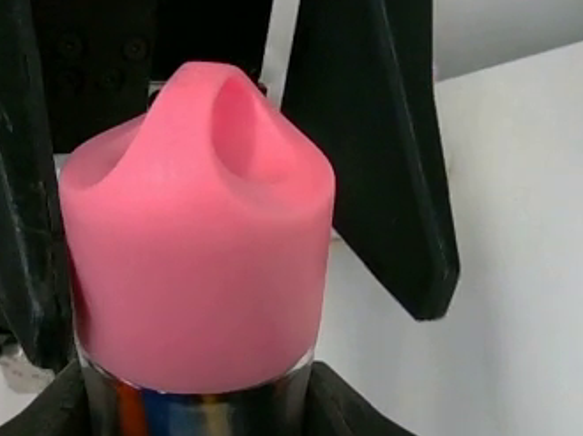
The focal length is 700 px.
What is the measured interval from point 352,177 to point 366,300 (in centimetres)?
39.7

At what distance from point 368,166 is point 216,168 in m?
0.060

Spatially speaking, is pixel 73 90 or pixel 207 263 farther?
pixel 73 90

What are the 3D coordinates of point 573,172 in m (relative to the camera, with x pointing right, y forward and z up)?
(0.207, 0.543, 0.033)

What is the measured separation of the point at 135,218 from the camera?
0.287ft

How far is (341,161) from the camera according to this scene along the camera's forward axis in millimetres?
152

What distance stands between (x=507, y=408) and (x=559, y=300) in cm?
8.4

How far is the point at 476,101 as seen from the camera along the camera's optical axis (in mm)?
624

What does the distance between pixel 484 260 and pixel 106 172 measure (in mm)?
461

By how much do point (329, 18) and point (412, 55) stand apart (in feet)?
0.079

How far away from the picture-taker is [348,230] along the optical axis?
0.151 meters

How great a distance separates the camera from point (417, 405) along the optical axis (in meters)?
0.469

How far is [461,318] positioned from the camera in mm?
499

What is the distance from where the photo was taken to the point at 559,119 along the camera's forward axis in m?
0.580

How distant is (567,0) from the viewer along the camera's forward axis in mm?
694

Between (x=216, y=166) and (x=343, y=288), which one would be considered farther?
(x=343, y=288)

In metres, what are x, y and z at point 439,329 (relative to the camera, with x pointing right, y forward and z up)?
(0.103, 0.500, -0.079)

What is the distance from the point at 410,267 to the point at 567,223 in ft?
1.385

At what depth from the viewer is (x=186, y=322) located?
9.4 centimetres

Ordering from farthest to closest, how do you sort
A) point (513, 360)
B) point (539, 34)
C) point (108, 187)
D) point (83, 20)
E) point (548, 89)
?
point (539, 34)
point (548, 89)
point (513, 360)
point (83, 20)
point (108, 187)

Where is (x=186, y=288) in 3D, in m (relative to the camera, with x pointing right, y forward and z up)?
(-0.014, 0.092, -0.009)

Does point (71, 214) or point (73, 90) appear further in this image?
point (73, 90)

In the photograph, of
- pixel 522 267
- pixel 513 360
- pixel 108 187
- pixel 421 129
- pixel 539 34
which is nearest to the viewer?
pixel 108 187
